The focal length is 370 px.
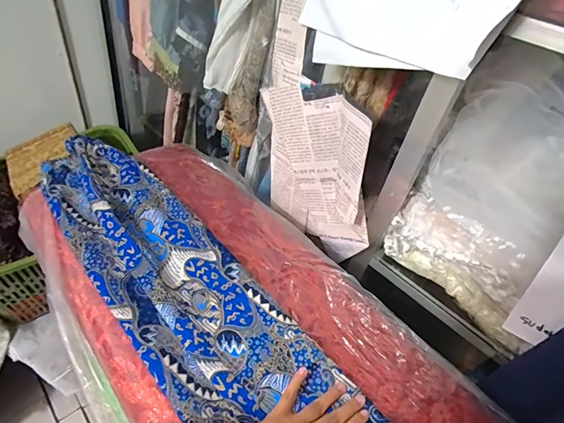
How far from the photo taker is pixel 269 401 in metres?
0.404

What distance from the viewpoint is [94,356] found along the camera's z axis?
1.484 ft

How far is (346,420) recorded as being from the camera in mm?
398

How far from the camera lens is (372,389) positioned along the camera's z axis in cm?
43.7

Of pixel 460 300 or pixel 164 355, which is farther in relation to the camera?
pixel 460 300

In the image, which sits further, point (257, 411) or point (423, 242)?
point (423, 242)

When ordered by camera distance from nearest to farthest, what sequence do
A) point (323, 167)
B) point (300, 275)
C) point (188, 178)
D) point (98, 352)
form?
point (98, 352) → point (300, 275) → point (323, 167) → point (188, 178)

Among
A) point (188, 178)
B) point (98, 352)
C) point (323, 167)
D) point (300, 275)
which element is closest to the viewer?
point (98, 352)

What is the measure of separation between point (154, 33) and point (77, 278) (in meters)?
0.615

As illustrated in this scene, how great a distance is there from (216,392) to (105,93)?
3.453 ft

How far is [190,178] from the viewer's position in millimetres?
680

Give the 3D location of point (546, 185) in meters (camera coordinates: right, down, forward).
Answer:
(0.348, -0.034, 0.501)

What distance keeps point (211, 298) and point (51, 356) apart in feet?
2.915

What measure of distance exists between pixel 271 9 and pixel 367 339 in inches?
22.17

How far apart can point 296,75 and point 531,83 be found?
0.323 m

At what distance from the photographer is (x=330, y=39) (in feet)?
1.727

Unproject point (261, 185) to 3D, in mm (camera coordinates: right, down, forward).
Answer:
(-47, -58, 810)

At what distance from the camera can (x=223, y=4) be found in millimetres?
672

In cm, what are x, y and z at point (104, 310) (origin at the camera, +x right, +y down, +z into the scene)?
(-22.8, 12.8, 45.9)

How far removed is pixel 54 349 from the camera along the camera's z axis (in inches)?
41.26

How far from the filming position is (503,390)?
19.20 inches

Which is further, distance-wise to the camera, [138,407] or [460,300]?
[460,300]

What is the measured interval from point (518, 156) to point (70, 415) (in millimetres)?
1424
